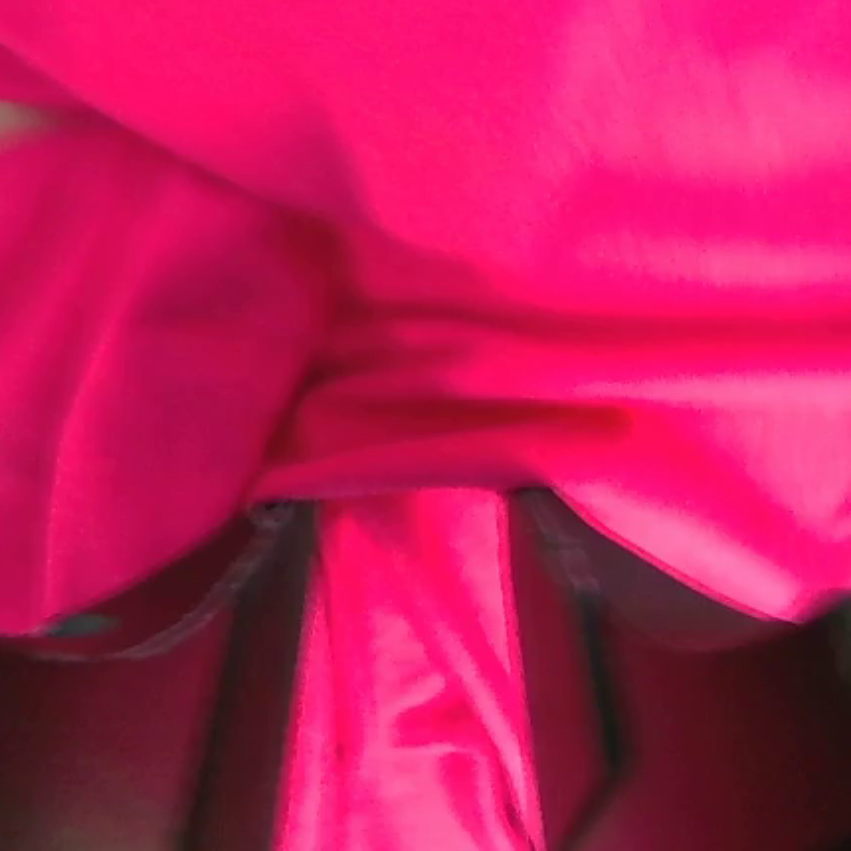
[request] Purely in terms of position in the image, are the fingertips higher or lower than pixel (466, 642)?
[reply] higher
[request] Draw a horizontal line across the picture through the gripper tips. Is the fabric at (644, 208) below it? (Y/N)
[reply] N
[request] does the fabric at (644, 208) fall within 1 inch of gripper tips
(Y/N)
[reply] N
